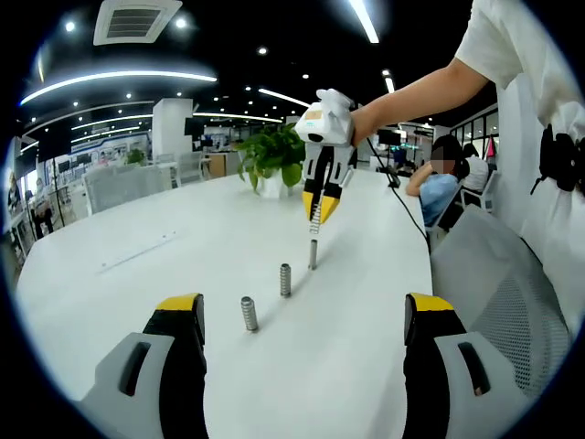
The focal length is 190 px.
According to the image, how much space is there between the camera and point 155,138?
408.3 cm

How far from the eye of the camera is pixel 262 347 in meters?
0.191

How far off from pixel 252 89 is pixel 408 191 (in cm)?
534.1

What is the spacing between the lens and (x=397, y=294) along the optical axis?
27.9cm

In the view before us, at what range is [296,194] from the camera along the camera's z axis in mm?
853

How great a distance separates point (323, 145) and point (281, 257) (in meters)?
0.230

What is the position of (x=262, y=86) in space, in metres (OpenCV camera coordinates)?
(-1.053, -3.552, 4.495)

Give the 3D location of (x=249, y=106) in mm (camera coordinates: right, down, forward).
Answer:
(-1660, -3518, 5518)

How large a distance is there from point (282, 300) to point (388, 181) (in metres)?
1.317

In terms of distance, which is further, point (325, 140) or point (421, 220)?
point (421, 220)

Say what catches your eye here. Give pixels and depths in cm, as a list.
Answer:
- seated person (445, 179): 86.0 cm
- sprung pin (249, 314): 20.2 cm
- potted plant (266, 160): 68.6 cm

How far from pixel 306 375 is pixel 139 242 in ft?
1.635

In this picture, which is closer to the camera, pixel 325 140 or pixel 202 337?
pixel 202 337

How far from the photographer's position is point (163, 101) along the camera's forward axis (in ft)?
12.080

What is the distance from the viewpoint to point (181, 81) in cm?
330.9

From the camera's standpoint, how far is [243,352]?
7.09 inches

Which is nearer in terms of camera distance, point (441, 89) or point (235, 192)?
point (441, 89)

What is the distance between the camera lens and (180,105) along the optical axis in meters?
4.198
